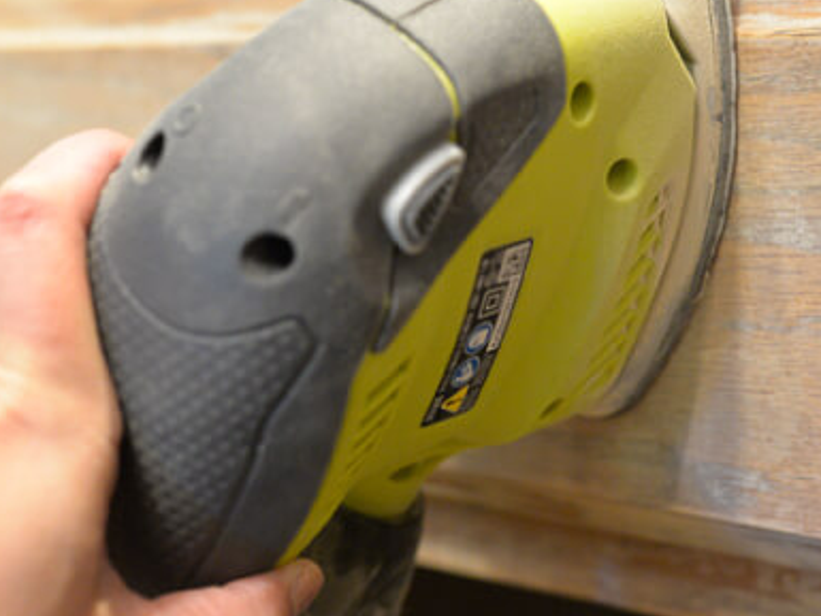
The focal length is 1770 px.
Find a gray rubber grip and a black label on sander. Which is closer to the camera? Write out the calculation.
Gray rubber grip: at (295, 248), depth ~ 29.9 cm
Black label on sander: at (480, 331), depth ~ 34.3 cm
Compare the depths: 29.9 < 34.3
Closer: gray rubber grip
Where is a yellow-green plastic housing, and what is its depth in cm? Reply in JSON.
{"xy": [566, 222], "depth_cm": 34.7}
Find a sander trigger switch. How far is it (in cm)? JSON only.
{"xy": [423, 197], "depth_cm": 30.7}
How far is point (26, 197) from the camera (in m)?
0.310
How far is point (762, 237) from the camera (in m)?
0.375
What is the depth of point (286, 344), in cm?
30.0
